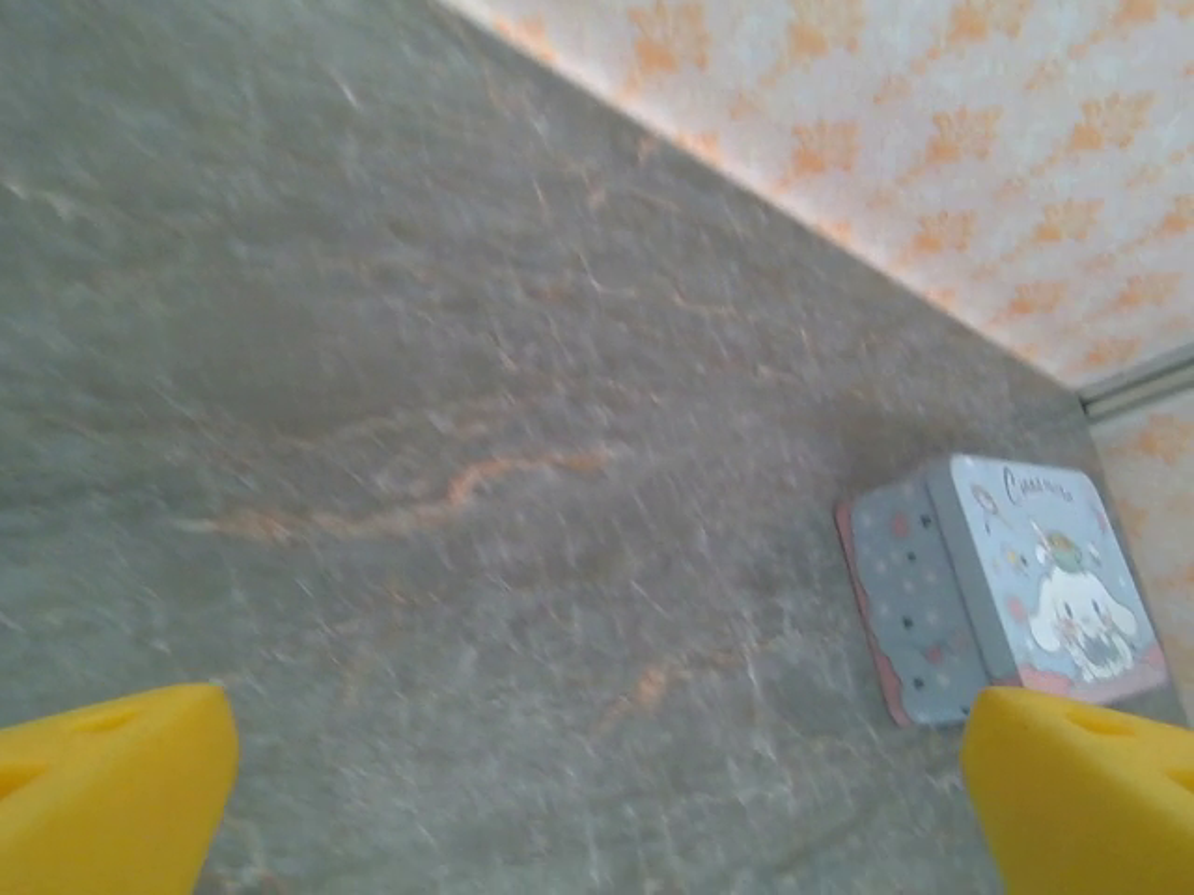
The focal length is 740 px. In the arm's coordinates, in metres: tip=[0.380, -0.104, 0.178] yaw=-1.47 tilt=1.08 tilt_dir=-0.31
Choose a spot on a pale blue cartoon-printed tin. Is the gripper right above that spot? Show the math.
Pale blue cartoon-printed tin: at (989, 567)
Where the gripper would land: (265, 789)
Offset right in the image ≈ 0.292 m
Offset up in the image ≈ 0.101 m
Image right, in the arm's axes = (cos(yaw), sin(yaw)) = (cos(-1.47), sin(-1.47)) = (0.101, -0.995)
Image up, in the arm's axes = (-sin(yaw), cos(yaw)) = (0.995, 0.101)
Move = offset right * image right + offset up * image up = 0.292 * (0.101, -0.995) + 0.101 * (0.995, 0.101) = (0.130, -0.280) m
Goal = tip + move = (0.380, -0.104) + (0.130, -0.280) = (0.510, -0.384) m
Distance to move = sqrt(0.130^2 + (-0.280)^2) = 0.309 m
Lined up (within 0.02 m)? 0.309 >= 0.02, so no
